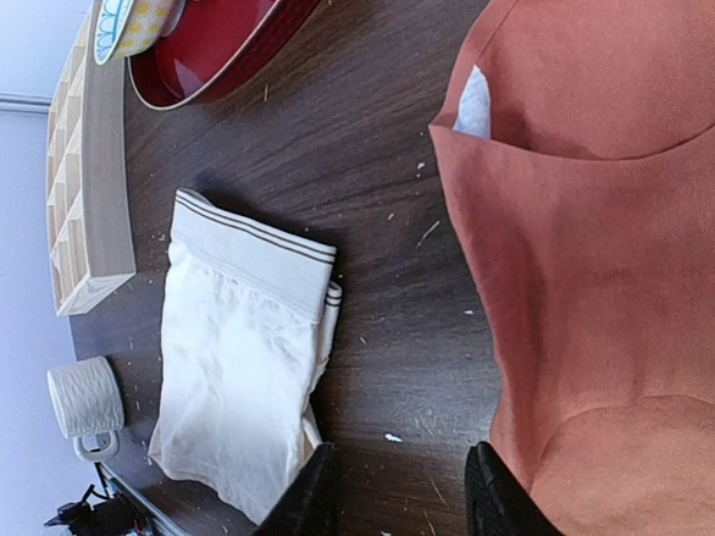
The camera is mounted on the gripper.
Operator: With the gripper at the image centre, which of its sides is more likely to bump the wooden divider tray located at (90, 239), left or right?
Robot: Left.
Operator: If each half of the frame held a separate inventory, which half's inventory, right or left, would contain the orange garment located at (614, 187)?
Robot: Right.
